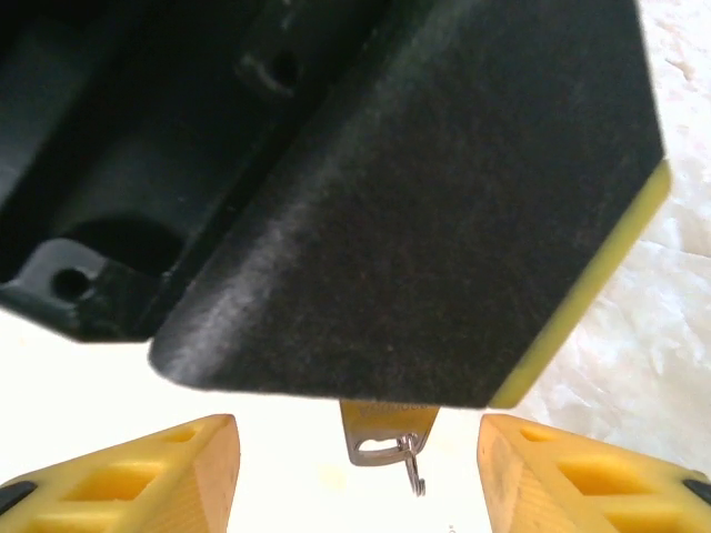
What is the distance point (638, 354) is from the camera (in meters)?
0.273

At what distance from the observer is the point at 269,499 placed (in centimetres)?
25.4

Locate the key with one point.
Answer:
(383, 443)

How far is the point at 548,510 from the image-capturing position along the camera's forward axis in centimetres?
6.3

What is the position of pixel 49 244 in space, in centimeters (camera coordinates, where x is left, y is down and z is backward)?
(2.6, -0.2, -3.6)

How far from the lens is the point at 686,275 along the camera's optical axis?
291 millimetres

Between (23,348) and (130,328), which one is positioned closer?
(130,328)

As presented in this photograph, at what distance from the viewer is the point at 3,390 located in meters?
0.292

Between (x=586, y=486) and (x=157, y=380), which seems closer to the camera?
(x=586, y=486)

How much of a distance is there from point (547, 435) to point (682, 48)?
0.440 m

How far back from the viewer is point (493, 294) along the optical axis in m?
0.044

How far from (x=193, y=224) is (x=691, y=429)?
315 mm

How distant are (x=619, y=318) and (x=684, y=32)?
0.281 metres

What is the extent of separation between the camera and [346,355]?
0.129ft

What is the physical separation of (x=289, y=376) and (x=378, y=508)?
247 millimetres

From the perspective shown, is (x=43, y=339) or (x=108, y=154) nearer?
(x=108, y=154)

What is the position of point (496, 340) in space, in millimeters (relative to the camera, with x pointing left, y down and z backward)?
(-15, 7, -46)

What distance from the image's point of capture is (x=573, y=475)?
7.2cm
